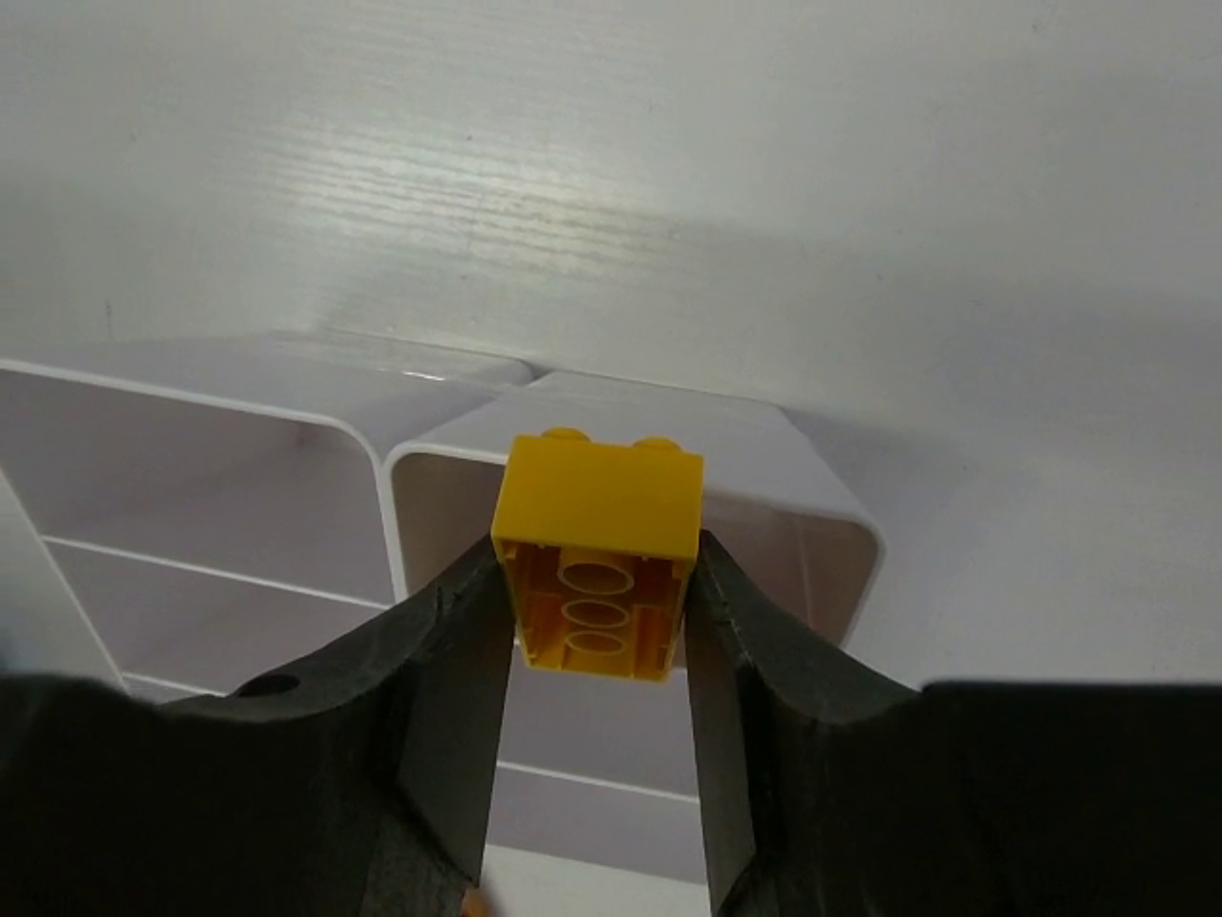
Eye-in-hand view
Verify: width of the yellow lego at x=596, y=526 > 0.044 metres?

nope

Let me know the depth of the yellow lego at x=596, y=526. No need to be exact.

12 centimetres

